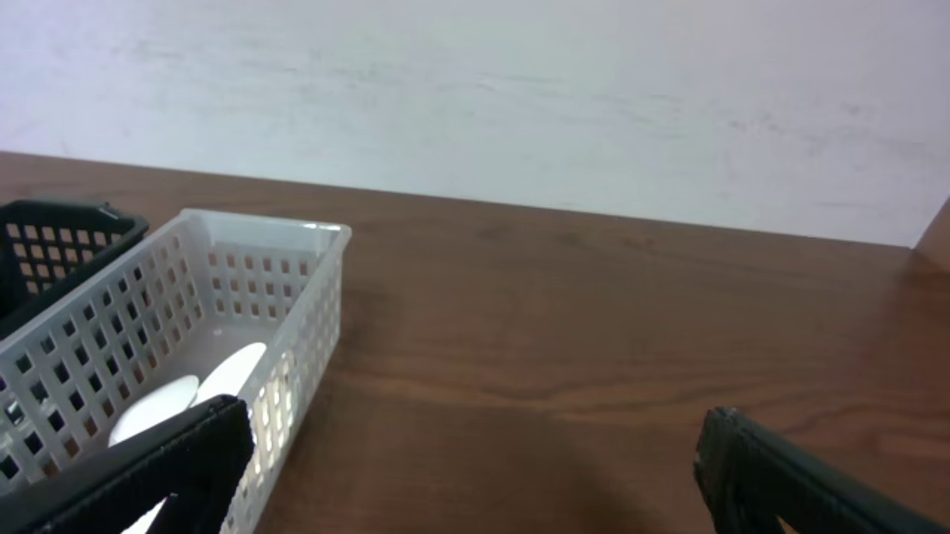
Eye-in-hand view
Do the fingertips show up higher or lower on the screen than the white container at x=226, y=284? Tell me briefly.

In the frame, the fingertips appear lower than the white container at x=226, y=284.

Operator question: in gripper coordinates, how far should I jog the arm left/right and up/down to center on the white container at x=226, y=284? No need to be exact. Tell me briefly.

Go 18 centimeters to the left and 9 centimeters down.

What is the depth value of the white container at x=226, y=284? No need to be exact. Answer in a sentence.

The estimated depth of the white container at x=226, y=284 from the camera is 36 centimeters.

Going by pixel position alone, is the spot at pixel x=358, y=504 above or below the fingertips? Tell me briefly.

In the camera image, the spot at pixel x=358, y=504 is below the fingertips.

